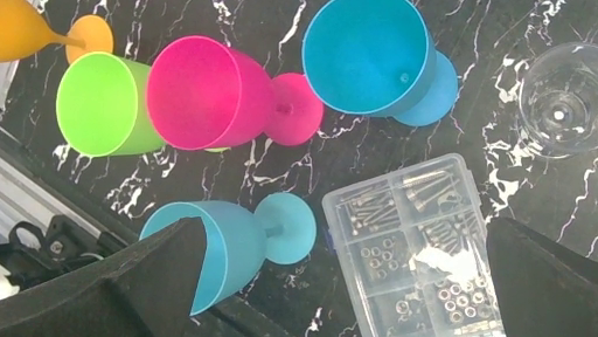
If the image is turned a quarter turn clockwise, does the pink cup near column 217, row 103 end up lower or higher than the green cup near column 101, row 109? lower
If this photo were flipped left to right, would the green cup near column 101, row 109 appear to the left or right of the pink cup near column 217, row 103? right
